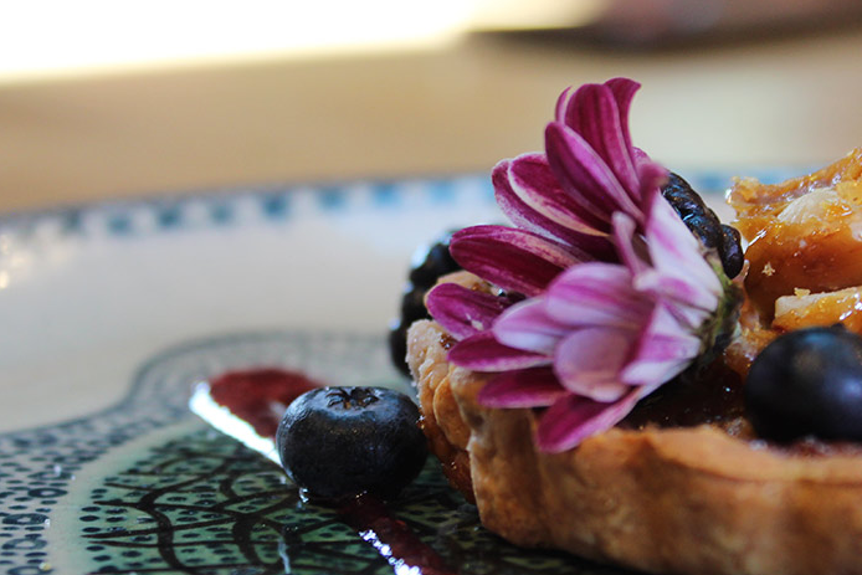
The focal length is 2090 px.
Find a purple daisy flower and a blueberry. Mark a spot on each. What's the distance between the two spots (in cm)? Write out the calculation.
Purple daisy flower: at (581, 278), depth ≈ 18.3 cm
Blueberry: at (820, 388), depth ≈ 18.0 cm
Gap across the image ≈ 2.3 cm
Depth gap = 18.3 − 18.0 = 0.3 cm
Distance = √(gap across the image² + depth gap²) = √(2.3² + 0.3²) = 2.3 cm
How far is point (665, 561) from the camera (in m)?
0.18
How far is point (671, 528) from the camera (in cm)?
18.3
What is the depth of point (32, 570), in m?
0.19
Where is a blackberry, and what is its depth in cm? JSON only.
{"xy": [417, 296], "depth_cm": 23.9}
